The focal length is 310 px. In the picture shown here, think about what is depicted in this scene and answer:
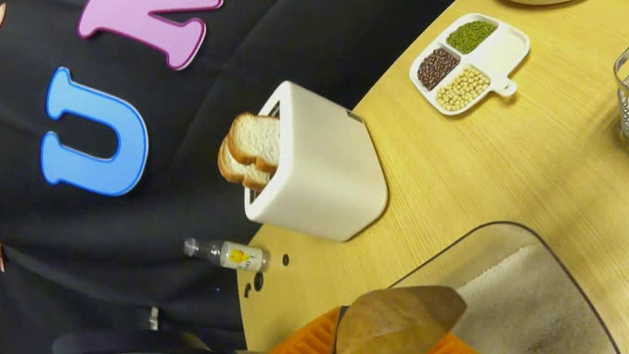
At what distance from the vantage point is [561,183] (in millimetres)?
199

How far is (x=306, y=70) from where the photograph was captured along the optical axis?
1.918 ft

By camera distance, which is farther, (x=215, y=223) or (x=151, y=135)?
(x=215, y=223)

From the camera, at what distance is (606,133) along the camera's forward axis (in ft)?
0.539

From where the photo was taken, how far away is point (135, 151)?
614 millimetres

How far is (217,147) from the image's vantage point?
66.4 centimetres

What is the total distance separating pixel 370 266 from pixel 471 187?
184 mm

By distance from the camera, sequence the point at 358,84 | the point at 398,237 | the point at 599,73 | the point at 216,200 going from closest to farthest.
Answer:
1. the point at 599,73
2. the point at 398,237
3. the point at 358,84
4. the point at 216,200

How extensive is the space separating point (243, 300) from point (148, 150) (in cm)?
50.8

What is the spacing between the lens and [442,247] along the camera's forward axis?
29.7 cm

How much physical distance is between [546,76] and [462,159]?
6.05 inches

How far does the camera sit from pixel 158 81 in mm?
535

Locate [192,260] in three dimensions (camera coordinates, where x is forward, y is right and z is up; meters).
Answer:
(0.887, -0.413, -0.306)

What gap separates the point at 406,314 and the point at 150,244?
0.927 meters

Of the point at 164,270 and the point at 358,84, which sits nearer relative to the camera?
the point at 358,84

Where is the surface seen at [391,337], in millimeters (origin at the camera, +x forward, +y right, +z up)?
(84, 24, -62)

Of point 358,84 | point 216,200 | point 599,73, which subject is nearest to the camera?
point 599,73

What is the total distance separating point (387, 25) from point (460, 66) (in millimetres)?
284

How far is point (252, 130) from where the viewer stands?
0.371m

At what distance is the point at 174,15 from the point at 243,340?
125.1cm

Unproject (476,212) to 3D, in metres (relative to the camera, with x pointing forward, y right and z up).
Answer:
(0.274, 0.167, -0.043)

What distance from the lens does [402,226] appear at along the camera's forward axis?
35.9 cm
